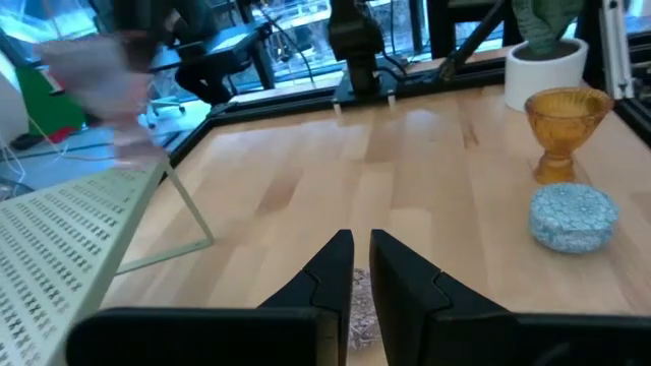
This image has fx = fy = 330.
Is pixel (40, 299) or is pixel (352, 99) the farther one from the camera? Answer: Pixel (352, 99).
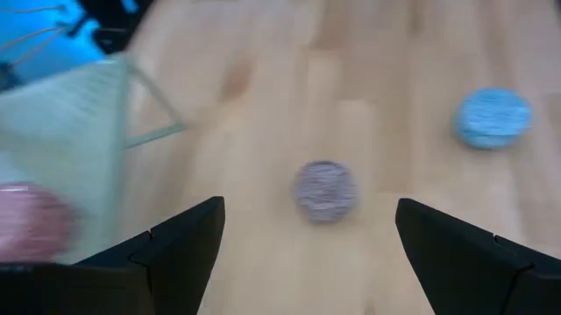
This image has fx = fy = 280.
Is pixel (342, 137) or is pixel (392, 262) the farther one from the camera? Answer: Pixel (342, 137).
